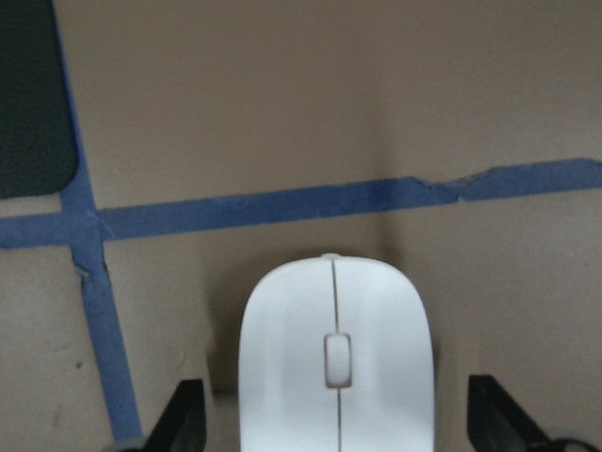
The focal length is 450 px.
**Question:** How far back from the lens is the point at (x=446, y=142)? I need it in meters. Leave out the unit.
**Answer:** 0.136

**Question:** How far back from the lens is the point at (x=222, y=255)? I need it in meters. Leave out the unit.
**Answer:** 0.141

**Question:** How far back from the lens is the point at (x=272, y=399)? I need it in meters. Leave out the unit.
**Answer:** 0.128

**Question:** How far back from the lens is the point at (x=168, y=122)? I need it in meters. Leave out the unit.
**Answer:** 0.131

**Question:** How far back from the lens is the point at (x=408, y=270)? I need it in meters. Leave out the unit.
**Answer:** 0.144

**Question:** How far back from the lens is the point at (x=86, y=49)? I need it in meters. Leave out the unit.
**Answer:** 0.126

